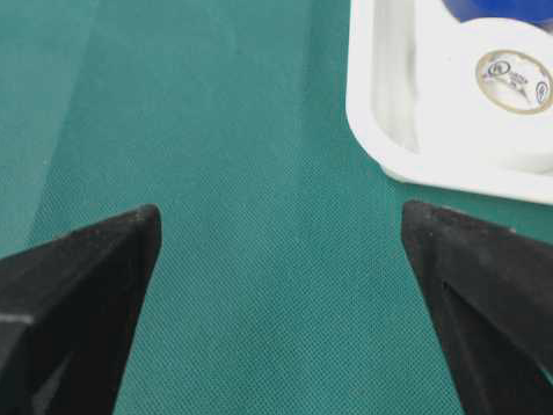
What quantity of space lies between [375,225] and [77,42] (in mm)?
157

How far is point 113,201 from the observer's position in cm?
30.0

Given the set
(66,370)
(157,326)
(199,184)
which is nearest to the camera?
(66,370)

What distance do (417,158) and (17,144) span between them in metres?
0.161

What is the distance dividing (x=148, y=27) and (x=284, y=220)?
11.8 cm

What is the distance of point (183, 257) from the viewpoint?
0.292m

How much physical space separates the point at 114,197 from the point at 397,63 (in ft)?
0.495

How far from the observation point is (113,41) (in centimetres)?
34.2

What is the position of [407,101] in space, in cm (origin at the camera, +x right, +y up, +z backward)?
(6.0, 4.9, -34.9)

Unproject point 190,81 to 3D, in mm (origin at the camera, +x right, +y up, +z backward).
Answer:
(-39, 57, -337)

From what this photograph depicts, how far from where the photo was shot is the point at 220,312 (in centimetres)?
28.3

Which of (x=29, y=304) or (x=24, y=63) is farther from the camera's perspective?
(x=24, y=63)

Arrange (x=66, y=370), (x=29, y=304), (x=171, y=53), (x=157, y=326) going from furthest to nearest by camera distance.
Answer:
(x=171, y=53), (x=157, y=326), (x=66, y=370), (x=29, y=304)

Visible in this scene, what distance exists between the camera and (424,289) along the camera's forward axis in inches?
5.67

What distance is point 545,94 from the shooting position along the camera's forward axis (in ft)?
1.125

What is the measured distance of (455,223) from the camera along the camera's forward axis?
13.1 centimetres

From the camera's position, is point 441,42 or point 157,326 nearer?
point 157,326

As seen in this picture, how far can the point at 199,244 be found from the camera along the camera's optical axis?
0.971 ft

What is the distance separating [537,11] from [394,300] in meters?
0.163

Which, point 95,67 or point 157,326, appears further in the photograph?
point 95,67

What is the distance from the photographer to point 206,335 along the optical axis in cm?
27.7

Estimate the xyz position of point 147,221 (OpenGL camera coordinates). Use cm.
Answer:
(-2.5, -0.3, -14.3)
